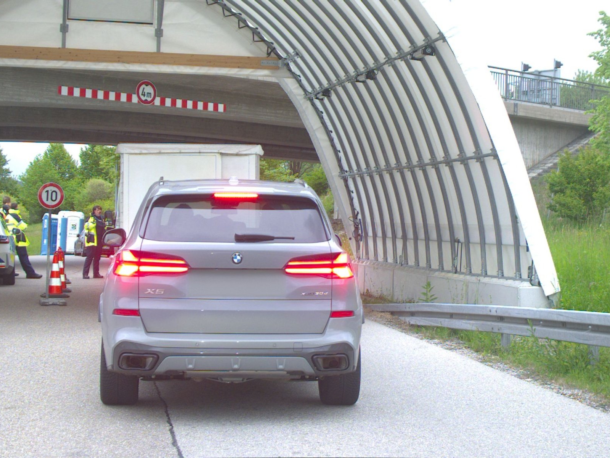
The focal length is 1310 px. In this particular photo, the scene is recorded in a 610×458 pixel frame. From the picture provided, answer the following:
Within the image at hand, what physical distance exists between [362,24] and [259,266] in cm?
1282

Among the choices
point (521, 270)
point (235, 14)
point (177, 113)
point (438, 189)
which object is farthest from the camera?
point (177, 113)

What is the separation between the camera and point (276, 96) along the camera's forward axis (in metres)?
42.9

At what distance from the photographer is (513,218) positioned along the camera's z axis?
19.0 metres

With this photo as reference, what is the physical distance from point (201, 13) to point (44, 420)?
18.4 meters

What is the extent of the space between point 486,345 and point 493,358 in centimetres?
56

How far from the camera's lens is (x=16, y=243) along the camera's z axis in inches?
1021

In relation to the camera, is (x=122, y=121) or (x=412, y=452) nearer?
(x=412, y=452)

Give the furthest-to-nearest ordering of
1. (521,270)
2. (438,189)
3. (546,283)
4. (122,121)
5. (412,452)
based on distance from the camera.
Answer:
(122,121), (438,189), (521,270), (546,283), (412,452)

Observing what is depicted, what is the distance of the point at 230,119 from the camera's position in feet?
157

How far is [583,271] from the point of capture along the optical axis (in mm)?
18877

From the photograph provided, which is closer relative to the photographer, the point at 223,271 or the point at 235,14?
the point at 223,271

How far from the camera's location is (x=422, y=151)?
2231 cm

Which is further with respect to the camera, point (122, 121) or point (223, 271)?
point (122, 121)

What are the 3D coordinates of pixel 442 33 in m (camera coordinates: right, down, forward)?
(1.97, -2.78, 18.70)

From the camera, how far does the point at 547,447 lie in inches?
340

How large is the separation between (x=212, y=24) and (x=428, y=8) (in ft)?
29.7

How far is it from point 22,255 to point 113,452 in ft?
66.7

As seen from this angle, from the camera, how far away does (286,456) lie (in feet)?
27.0

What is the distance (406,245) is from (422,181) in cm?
223

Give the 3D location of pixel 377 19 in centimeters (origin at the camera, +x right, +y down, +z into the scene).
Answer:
(115, -331, 2075)

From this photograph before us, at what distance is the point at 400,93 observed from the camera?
72.8 ft

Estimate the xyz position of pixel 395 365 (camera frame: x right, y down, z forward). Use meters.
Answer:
(0.90, 1.36, 13.09)
